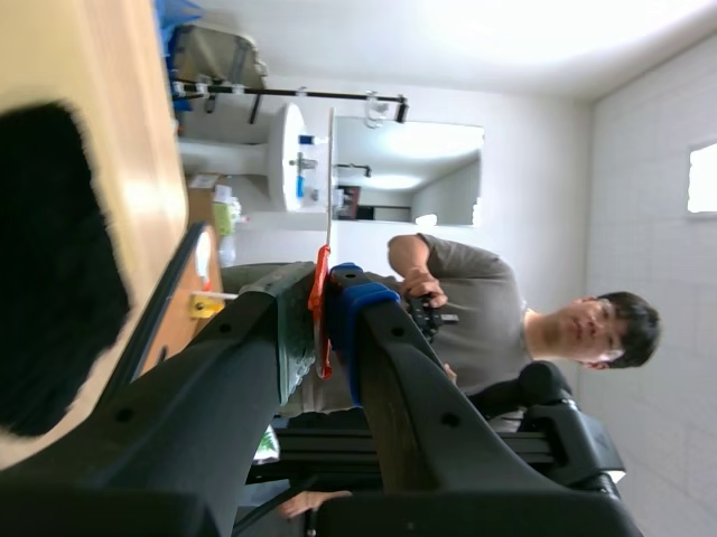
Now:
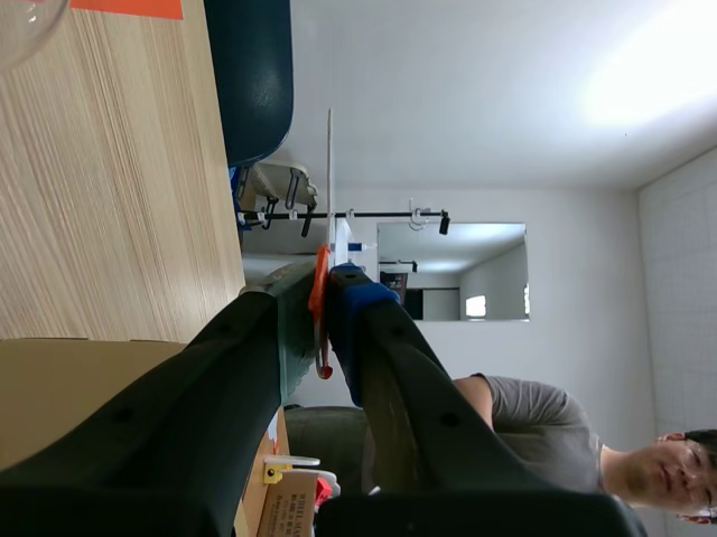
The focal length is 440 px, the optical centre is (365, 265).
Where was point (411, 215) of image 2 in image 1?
[367, 98]
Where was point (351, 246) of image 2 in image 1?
[303, 139]
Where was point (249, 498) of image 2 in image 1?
[171, 319]
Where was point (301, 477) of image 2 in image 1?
hidden
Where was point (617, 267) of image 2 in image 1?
[566, 181]
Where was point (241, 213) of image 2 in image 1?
[179, 82]
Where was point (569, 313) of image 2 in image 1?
[515, 223]
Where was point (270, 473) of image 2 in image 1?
[198, 307]
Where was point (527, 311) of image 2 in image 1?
[475, 219]
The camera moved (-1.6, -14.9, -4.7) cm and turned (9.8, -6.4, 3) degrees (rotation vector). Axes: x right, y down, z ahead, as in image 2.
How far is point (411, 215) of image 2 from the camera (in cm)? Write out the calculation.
In image 1: (367, 98)
Lens distortion: small
Corrected for the turn = (367, 98) rotated by (-9.8, 6.4, -3) degrees = (409, 178)
Disparity in y = 178 - 215 = -37 px
Pixels from centre = 178 - 265 = -87 px
Depth = (focal length * move down - pixels from centre * move ahead) / disparity = (440 * (-14.9) - (-87) * (-4.7)) / (-37) = (-6556 - 408.9) / (-37) = -6964.9 / (-37) = 188.2 cm
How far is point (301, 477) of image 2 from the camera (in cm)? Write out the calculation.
In image 1: hidden, so can't triangulate
Estimated depth: about 72.2 cm
